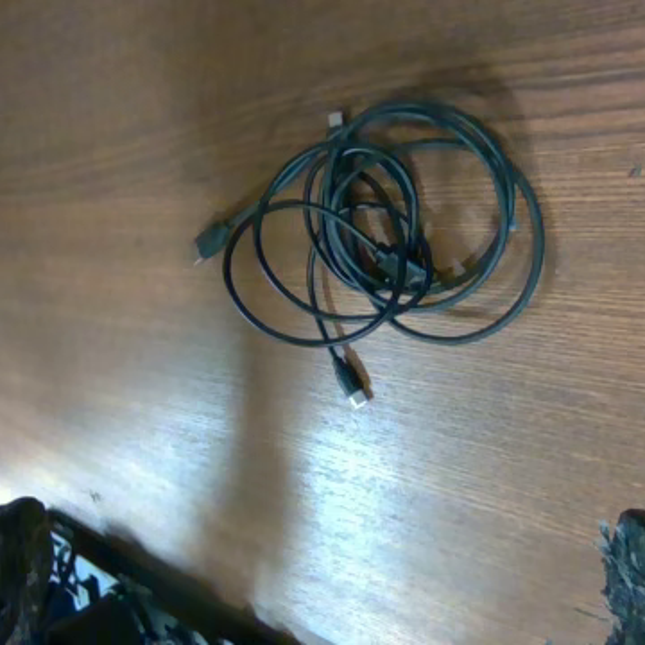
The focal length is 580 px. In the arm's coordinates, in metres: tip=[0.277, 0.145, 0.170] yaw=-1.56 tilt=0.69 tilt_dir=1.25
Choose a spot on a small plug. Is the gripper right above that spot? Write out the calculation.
Small plug: pixel (346, 373)
Going straight down, the gripper lands at: (610, 334)
Error right in the image ≈ -0.129 m
Error up in the image ≈ -0.042 m
Image right, in the arm's axes = (cos(yaw), sin(yaw)) = (cos(-1.56), sin(-1.56)) = (0.011, -1.000)
Image up, in the arm's axes = (-sin(yaw), cos(yaw)) = (1.000, 0.011)
Move = error right × image right + error up × image up = -0.129 × (0.011, -1.000) + (-0.042) × (1.000, 0.011) = (-0.043, 0.129) m
Goal = tip + move = (0.277, 0.145) + (-0.043, 0.129) = (0.234, 0.274) m
Distance to move = √((-0.043)² + 0.129²) = 0.136 m
Lined up (within 0.02 m)? 0.136 ≥ 0.02, so no
